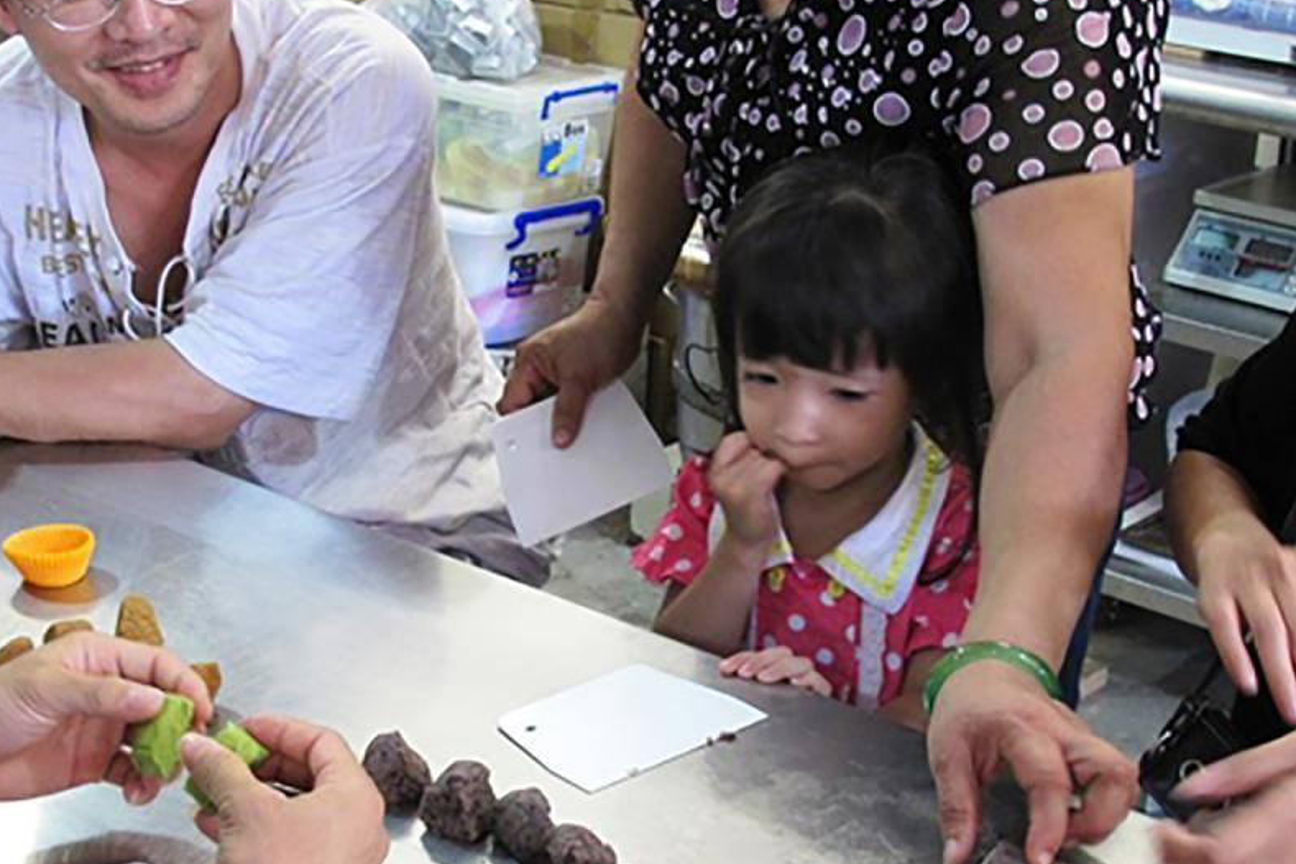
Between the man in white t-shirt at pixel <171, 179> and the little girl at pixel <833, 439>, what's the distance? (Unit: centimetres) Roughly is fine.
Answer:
In the real scene, the man in white t-shirt at pixel <171, 179> and the little girl at pixel <833, 439> are separated by 58 cm, point to point.
